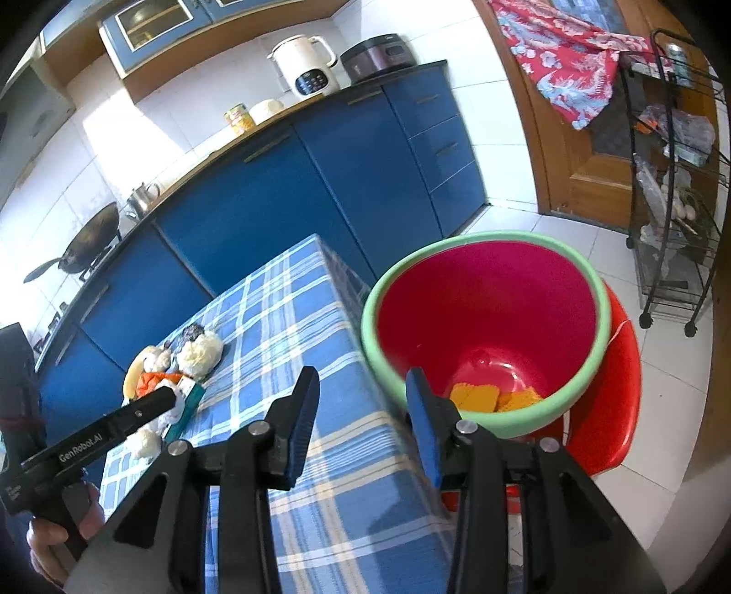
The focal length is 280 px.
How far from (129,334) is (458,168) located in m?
1.388

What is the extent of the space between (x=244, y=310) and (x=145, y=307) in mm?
453

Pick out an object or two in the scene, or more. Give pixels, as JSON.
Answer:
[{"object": "red cloth", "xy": [562, 59]}, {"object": "black wire rack", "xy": [675, 182]}]

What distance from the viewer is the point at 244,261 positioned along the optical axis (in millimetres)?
735

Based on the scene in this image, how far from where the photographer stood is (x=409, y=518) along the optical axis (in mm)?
127

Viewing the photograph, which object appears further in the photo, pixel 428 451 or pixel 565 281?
pixel 565 281

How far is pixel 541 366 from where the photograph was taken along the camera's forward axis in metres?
0.360

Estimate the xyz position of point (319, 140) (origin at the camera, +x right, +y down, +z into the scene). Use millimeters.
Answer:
(-134, -484, 735)

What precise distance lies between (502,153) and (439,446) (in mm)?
1336

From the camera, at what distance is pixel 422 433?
0.283ft

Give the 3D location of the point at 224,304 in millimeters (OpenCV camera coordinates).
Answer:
(-255, 5, 468)

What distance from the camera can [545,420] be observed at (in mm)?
163

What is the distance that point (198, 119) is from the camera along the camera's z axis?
858 mm

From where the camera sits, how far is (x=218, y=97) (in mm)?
865

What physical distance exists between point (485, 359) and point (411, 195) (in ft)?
2.455

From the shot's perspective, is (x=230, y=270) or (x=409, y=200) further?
(x=409, y=200)

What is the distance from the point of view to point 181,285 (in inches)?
25.48

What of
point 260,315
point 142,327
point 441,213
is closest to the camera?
point 260,315
